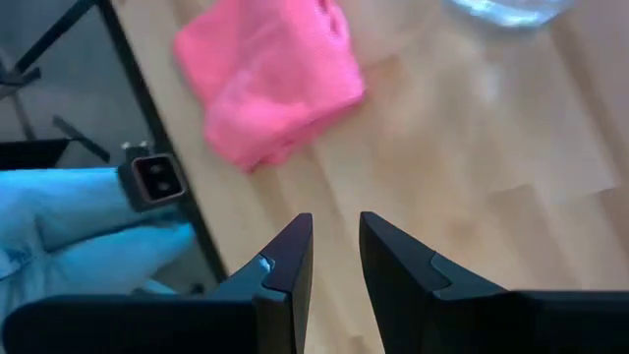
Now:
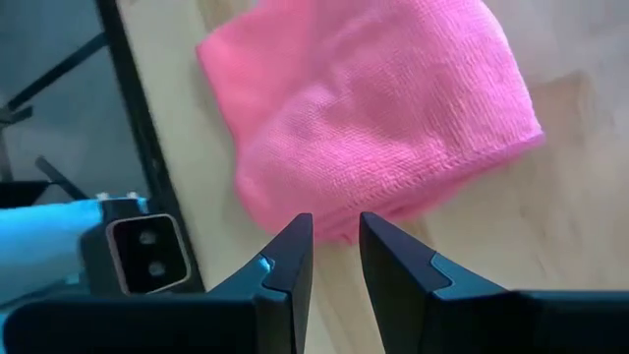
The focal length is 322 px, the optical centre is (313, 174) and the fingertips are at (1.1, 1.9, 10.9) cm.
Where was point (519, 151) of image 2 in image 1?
[343, 107]
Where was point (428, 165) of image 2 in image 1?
[297, 117]
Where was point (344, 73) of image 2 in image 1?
[257, 62]
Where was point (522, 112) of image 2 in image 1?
[344, 85]
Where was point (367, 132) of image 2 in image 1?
[268, 99]
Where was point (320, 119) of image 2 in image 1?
[246, 92]
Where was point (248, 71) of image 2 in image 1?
[206, 58]
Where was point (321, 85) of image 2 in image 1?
[246, 70]
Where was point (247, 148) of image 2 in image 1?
[210, 111]
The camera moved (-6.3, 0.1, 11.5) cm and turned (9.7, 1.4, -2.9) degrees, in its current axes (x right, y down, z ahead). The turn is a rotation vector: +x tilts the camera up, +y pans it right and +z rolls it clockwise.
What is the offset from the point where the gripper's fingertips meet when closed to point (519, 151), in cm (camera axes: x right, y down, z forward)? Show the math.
Match in image 1: (343, 107)
Lens distortion: small
Corrected for the turn = (343, 107) rotated by (-9.7, -1.4, 2.9) degrees = (336, 164)
Parallax in x = 336 − 519 = -183 px
Pixels from centre = 336 − 313 = 23 px
Depth = (focal length × move right − pixels from centre × move ahead) ÷ parallax = (322 × (-6.3) − 23 × 11.5) ÷ (-183) = (-2028.6 − 264.5) ÷ (-183) = -2293.1 ÷ (-183) = 12.5 cm
Right of the camera = (x − centre x) × depth ÷ focal length = (519 − 313) × 12.5 ÷ 322 = 8.0 cm
Down from the camera = (y − centre y) × depth ÷ focal length = (151 − 174) × 12.5 ÷ 322 = -0.9 cm
From the fingertips = (right, down, depth) − fingertips = (8.0, -0.9, 12.5) − (1.1, 1.9, 10.9) = (6.9, -2.8, 1.6) cm
Between the fingers? no
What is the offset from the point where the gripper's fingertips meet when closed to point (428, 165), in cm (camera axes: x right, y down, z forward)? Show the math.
Match in image 1: (297, 117)
Lens distortion: small
Corrected for the turn = (297, 117) rotated by (-9.7, -1.4, 2.9) degrees = (291, 171)
Parallax in x = 291 − 428 = -137 px
Pixels from centre = 291 − 313 = -22 px
Depth = (focal length × move right − pixels from centre × move ahead) ÷ parallax = (322 × (-6.3) − (-22) × 11.5) ÷ (-137) = (-2028.6 − (-253)) ÷ (-137) = -1775.6 ÷ (-137) = 13.0 cm
Right of the camera = (x − centre x) × depth ÷ focal length = (428 − 313) × 13.0 ÷ 322 = 4.6 cm
Down from the camera = (y − centre y) × depth ÷ focal length = (165 − 174) × 13.0 ÷ 322 = -0.4 cm
From the fingertips = (right, down, depth) − fingertips = (4.6, -0.4, 13.0) − (1.1, 1.9, 10.9) = (3.5, -2.3, 2.1) cm
Between the fingers? no
